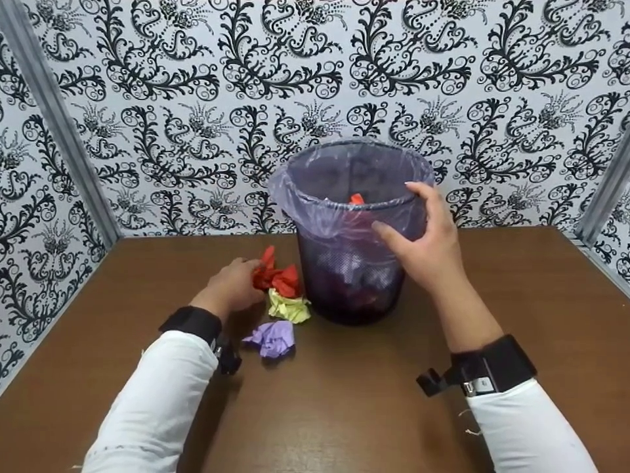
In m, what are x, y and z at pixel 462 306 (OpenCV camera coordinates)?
(0.176, 0.083, 0.412)

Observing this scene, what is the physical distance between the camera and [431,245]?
436 mm

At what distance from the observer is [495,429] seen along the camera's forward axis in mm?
381

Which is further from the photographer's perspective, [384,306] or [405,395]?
[384,306]

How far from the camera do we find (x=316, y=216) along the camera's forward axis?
46.7 cm

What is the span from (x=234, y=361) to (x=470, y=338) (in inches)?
12.78

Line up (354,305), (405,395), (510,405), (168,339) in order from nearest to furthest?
1. (510,405)
2. (168,339)
3. (405,395)
4. (354,305)

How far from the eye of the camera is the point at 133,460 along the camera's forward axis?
31.7 cm

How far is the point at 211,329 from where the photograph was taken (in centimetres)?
48.0

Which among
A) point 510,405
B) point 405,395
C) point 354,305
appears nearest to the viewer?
point 510,405

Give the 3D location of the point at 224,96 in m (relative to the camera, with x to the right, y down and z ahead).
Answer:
(-0.178, -0.276, 0.672)

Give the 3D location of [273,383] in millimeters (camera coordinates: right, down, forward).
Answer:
(-65, 229, 540)

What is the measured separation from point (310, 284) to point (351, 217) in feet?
0.750

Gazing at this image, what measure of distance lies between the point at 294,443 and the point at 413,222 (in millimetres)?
342

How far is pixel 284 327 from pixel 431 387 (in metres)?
0.255

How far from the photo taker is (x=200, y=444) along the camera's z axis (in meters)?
0.471

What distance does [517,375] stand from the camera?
0.391m

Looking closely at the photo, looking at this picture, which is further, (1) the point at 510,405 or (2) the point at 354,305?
(2) the point at 354,305

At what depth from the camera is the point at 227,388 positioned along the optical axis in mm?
534

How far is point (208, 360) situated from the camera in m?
0.450

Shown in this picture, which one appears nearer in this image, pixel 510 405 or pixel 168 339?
pixel 510 405

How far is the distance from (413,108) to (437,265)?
0.383m

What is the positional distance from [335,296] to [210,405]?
26.0 cm
